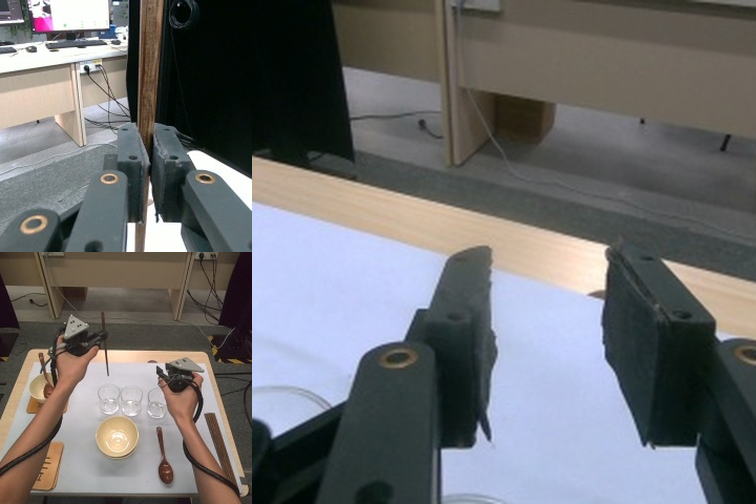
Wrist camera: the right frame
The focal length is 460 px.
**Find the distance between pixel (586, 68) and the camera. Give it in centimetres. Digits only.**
145.6

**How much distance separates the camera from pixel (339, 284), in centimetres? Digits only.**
35.4

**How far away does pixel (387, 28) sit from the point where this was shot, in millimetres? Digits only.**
1654

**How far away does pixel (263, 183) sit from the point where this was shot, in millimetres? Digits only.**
508

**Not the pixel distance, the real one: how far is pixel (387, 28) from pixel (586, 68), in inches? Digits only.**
29.5

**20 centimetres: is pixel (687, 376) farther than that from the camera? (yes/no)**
No.

